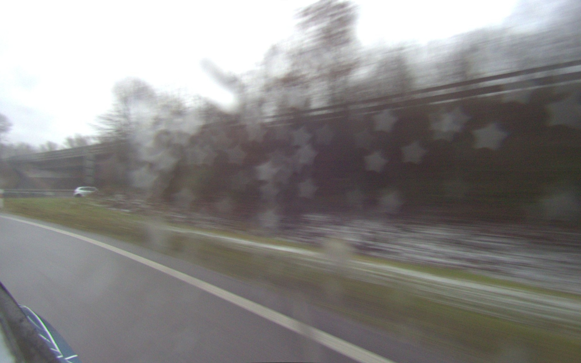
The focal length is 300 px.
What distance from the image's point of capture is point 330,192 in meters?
11.1

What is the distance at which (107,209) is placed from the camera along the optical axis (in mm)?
19594

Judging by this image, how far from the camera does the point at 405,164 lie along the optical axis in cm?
990

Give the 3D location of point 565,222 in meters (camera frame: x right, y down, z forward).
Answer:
(6.12, 0.90, 6.61)

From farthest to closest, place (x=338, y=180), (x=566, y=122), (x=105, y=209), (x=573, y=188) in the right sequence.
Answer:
(x=105, y=209) > (x=338, y=180) > (x=566, y=122) > (x=573, y=188)

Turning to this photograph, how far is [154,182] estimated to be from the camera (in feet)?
68.3

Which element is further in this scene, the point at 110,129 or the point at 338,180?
the point at 110,129

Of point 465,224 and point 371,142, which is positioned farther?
point 371,142

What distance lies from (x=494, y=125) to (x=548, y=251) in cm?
446

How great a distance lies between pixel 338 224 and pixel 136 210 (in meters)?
13.2

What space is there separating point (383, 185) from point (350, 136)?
6.78ft

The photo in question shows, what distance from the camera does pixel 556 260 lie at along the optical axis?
604cm

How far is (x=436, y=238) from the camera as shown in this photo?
7.75 meters

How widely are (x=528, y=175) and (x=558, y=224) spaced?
51.4 inches

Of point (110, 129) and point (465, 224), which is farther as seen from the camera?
point (110, 129)

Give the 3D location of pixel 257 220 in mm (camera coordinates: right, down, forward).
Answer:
(-1149, 1557, 12030)

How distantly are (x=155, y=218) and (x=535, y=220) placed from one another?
50.7 ft

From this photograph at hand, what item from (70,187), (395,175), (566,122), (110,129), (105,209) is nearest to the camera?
(566,122)

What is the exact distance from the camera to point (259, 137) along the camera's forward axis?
539 inches

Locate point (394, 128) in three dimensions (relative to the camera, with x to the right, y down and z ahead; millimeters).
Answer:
(3760, -1766, 10442)

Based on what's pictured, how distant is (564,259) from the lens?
595 cm

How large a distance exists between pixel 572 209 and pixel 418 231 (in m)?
3.31

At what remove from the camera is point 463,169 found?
9940mm
